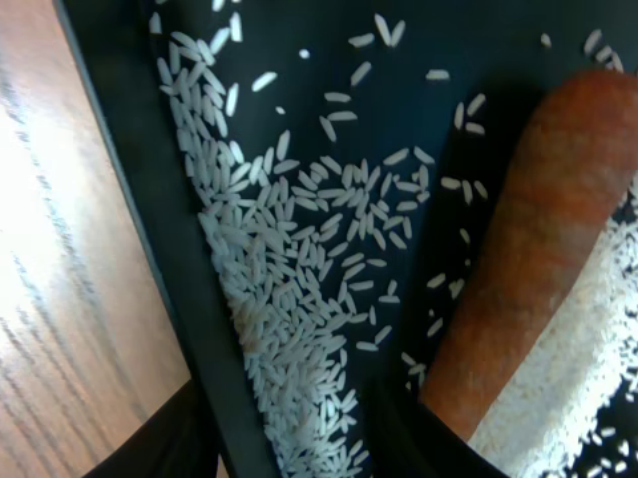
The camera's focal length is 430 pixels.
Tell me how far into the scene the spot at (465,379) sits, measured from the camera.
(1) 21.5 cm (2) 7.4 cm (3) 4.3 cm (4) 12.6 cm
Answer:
4
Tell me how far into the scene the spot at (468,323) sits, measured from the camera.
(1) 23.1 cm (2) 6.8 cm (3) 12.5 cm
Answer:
3
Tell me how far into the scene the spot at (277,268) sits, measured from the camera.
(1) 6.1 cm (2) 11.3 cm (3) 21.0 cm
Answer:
2
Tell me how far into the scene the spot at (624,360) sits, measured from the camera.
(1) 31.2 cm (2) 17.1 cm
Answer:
2
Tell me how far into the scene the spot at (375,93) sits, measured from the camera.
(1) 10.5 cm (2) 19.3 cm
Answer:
1
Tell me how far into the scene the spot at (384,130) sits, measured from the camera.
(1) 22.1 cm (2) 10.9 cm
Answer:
2
